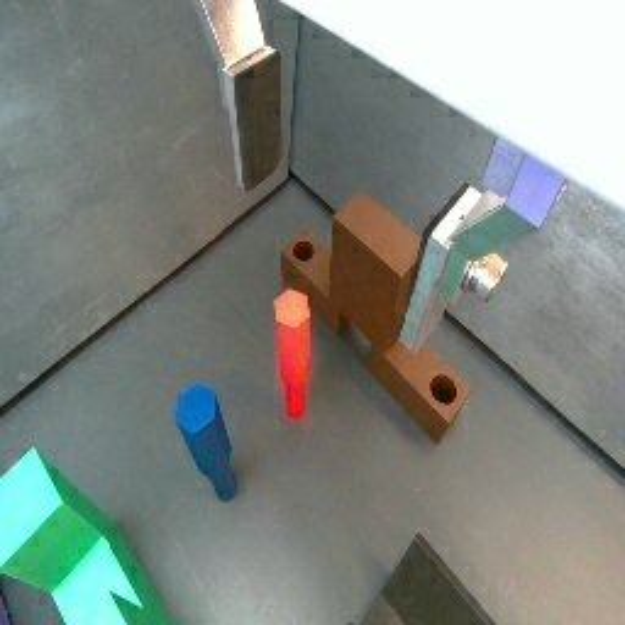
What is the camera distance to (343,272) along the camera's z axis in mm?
288

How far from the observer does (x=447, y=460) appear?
0.290 metres

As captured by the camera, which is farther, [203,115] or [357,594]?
[203,115]

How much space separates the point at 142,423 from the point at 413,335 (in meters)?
0.247

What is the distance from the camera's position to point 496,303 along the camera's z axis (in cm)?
30.8

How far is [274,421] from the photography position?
11.96 inches

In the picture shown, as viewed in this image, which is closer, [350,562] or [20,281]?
[350,562]

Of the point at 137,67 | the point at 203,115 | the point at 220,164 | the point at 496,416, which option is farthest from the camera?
the point at 220,164

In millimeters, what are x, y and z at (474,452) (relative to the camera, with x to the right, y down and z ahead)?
(131, 80, 293)

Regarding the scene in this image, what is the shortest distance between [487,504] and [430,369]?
82mm

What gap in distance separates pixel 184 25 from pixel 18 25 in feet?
0.358

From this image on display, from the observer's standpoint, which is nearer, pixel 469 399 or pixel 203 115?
pixel 469 399

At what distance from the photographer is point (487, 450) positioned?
294mm

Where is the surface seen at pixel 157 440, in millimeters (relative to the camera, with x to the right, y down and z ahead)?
(-114, 73, 295)

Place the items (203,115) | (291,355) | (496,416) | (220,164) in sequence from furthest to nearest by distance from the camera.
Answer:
(220,164) > (203,115) > (496,416) > (291,355)

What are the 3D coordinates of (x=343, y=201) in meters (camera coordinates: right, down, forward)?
(0.039, -0.088, 0.393)

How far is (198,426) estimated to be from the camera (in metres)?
0.194

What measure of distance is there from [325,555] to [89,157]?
275mm

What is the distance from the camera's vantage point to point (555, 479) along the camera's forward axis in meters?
0.283

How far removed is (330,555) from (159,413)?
15.5 centimetres

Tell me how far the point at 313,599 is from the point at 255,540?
48 mm

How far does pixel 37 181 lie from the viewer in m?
0.265

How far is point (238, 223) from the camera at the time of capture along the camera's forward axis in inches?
15.99
